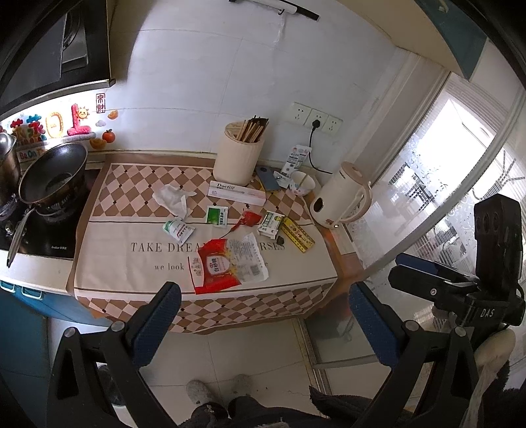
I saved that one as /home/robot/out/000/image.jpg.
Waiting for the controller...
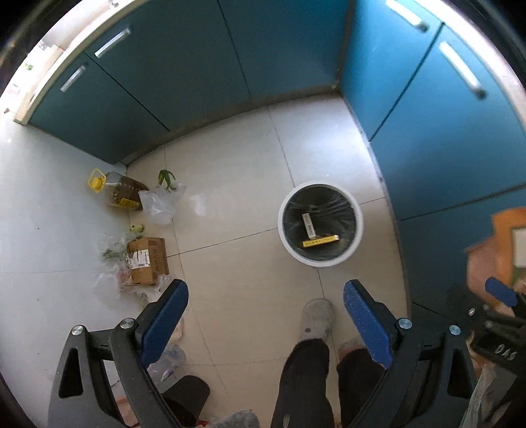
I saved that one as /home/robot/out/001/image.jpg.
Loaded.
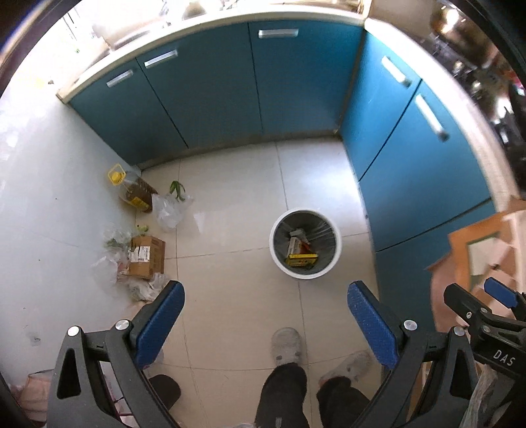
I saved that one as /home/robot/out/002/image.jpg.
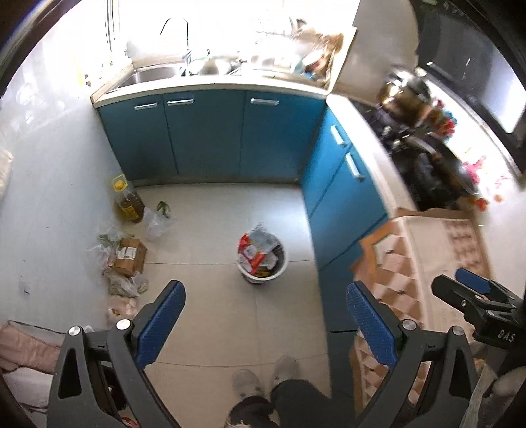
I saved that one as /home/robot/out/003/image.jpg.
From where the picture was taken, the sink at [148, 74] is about 84.3 cm away.
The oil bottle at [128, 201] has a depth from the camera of 98.8 cm.
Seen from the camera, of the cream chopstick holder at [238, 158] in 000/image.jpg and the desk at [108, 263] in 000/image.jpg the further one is the cream chopstick holder.
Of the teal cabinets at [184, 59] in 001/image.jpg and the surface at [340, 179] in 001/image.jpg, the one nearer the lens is the teal cabinets at [184, 59] in 001/image.jpg.
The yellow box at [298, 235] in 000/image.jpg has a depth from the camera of 66.0 cm.
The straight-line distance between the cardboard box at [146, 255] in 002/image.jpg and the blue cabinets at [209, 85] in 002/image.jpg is 77.5 cm.
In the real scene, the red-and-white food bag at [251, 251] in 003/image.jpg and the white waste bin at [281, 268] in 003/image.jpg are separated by 15.2 cm, point to point.
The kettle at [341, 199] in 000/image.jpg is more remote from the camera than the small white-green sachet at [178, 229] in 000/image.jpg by 12.9 cm.
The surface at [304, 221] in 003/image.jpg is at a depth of 128.5 cm.
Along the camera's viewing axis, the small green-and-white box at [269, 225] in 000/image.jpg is 63.8 cm out.
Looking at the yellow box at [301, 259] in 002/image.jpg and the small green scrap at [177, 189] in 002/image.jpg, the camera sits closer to the yellow box.
